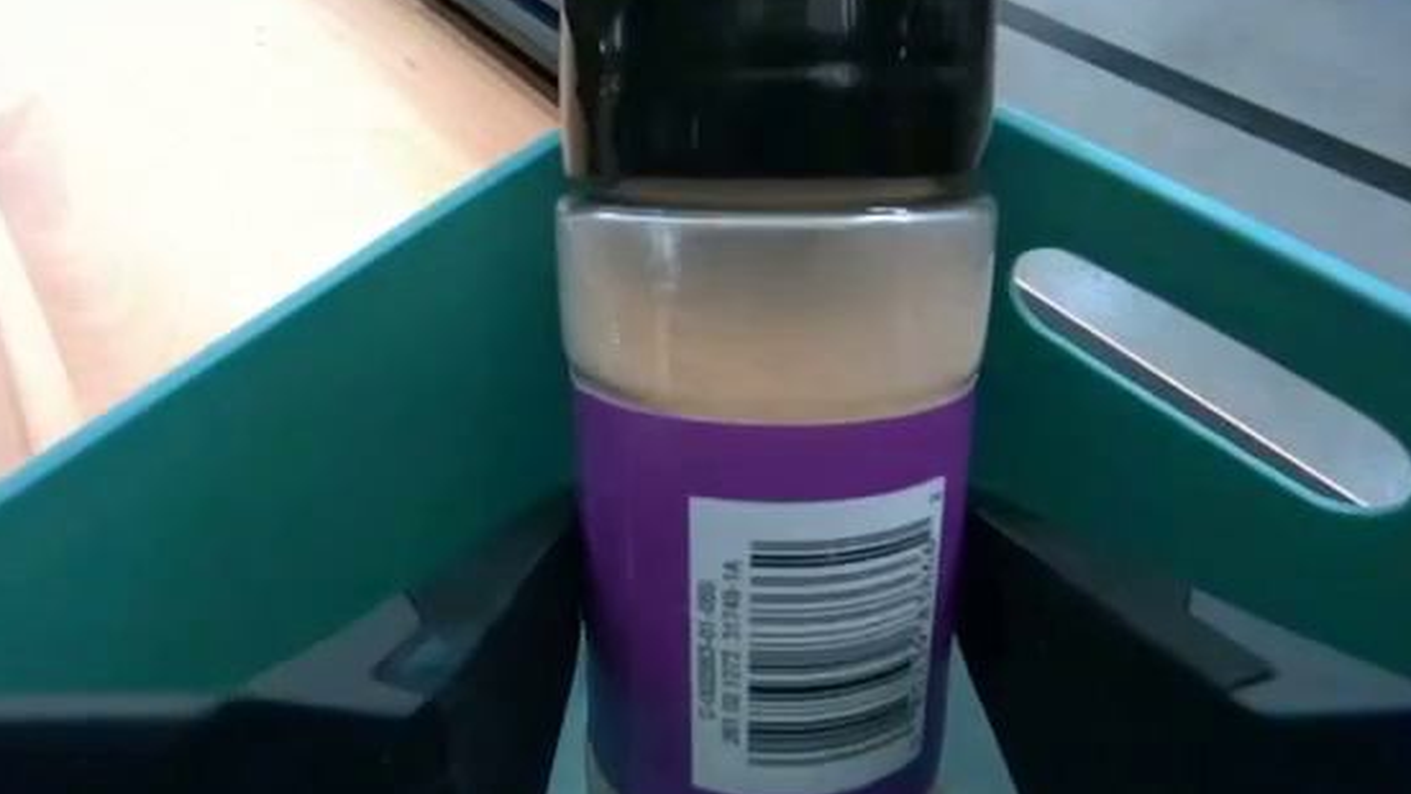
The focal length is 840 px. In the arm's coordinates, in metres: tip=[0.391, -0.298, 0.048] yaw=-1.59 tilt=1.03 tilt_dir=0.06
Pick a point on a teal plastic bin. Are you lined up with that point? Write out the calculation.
Teal plastic bin: pixel (247, 477)
Where the gripper would land if lowered vertically: (756, 526)
Error right in the picture ≈ -0.065 m
Error up in the picture ≈ 0.004 m
Picture right, in the arm's axes = (cos(yaw), sin(yaw)) = (cos(-1.59), sin(-1.59)) = (-0.019, -1.000)
Picture up, in the arm's axes = (-sin(yaw), cos(yaw)) = (1.000, -0.019)
Move = error right × picture right + error up × picture up = -0.065 × (-0.019, -1.000) + 0.004 × (1.000, -0.019) = (0.005, 0.065) m
Goal = tip + move = (0.391, -0.298) + (0.005, 0.065) = (0.396, -0.233) m
Length of the move = √(0.005² + 0.065²) = 0.065 m
Lined up (within 0.02 m)? 0.065 ≥ 0.02, so no
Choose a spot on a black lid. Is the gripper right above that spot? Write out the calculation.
Black lid: pixel (779, 65)
Where the gripper would land if lowered vertically: (756, 526)
Error right in the picture ≈ 0.006 m
Error up in the picture ≈ 0.011 m
Picture right, in the arm's axes = (cos(yaw), sin(yaw)) = (cos(-1.59), sin(-1.59)) = (-0.019, -1.000)
Picture up, in the arm's axes = (-sin(yaw), cos(yaw)) = (1.000, -0.019)
Move = error right × picture right + error up × picture up = 0.006 × (-0.019, -1.000) + 0.011 × (1.000, -0.019) = (0.011, -0.006) m
Goal = tip + move = (0.391, -0.298) + (0.011, -0.006) = (0.402, -0.304) m
Length of the move = √(0.011² + (-0.006)²) = 0.013 m
Lined up (within 0.02 m)? 0.013 < 0.02, so yes
